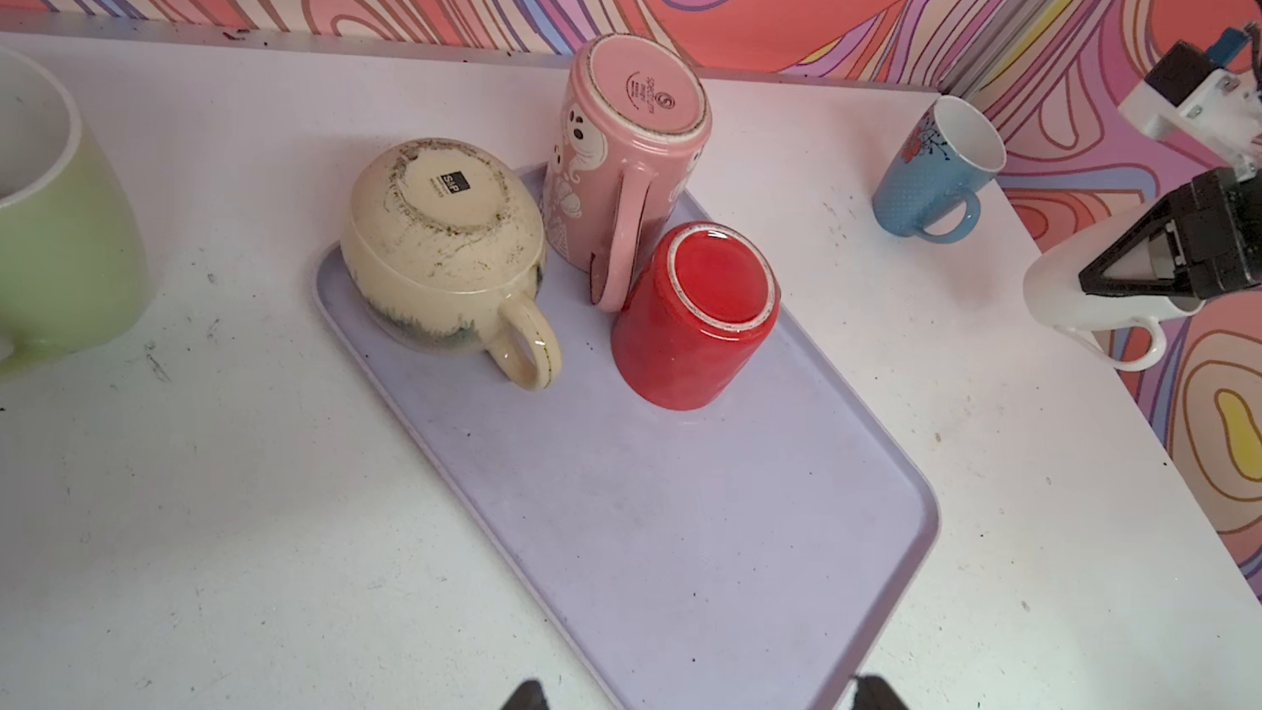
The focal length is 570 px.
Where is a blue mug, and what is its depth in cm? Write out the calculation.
Location: (948, 162)
Endpoints: (900, 151), (975, 193)
Size in the image = sqrt((975 - 900)^2 + (193 - 151)^2) = 86 px
True size: about 7.5 cm
Depth = focal length * true size / size in the image = 570 * 7.5 / 86 = 49.7 cm
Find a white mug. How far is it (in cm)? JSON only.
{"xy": [1078, 313], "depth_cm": 44.1}
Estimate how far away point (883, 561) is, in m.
0.403
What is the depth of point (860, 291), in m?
0.516
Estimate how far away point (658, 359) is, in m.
0.346
